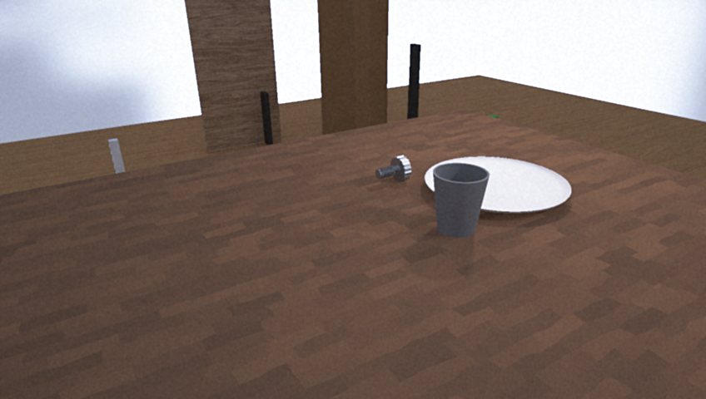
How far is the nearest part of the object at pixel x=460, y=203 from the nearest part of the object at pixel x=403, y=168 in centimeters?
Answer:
15
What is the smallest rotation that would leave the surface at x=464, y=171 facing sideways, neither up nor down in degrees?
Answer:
8
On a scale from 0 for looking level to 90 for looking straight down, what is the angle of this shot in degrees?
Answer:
25
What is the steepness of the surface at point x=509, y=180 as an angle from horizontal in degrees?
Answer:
0
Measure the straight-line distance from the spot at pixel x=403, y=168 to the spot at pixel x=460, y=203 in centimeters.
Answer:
22
